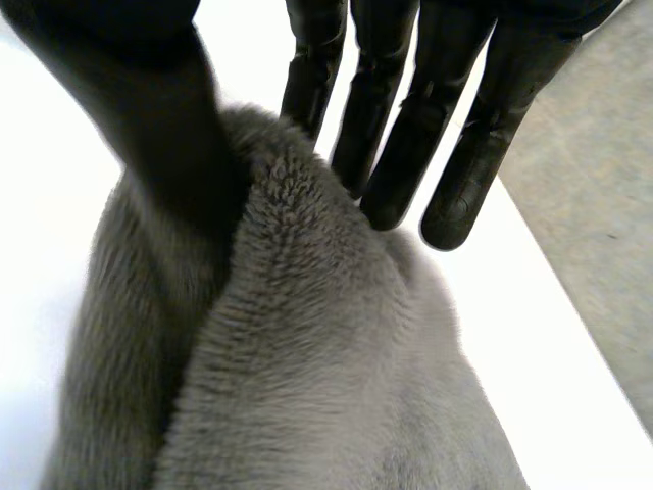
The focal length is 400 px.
the spot at pixel 611,390 observed depth:
0.513 m
estimated depth of the spot at pixel 592,69:
0.717 m
the spot at pixel 29,129 depth (from camera):
0.346 m
farther from viewpoint the spot at pixel 53,323 vs the spot at pixel 511,193:
The spot at pixel 511,193
the spot at pixel 637,143 z distance from camera:
0.624 m
the spot at pixel 16,135 camera depth:
0.337 m
range the spot at pixel 592,69 to the spot at pixel 637,143:
0.181 m
straight-line distance the spot at pixel 16,135 to the spot at pixel 511,193:
0.760 m
